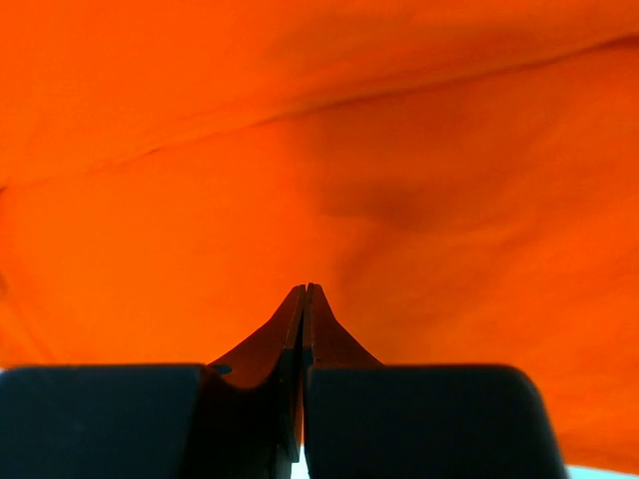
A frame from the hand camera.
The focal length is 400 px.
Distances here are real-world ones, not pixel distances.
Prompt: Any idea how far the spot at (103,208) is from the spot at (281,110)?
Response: roughly 14.3 cm

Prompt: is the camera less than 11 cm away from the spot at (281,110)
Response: no

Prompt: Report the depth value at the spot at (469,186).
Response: roughly 15.2 cm

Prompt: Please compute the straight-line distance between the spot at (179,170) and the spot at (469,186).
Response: roughly 13.9 cm

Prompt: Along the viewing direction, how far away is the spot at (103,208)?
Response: roughly 23.9 cm

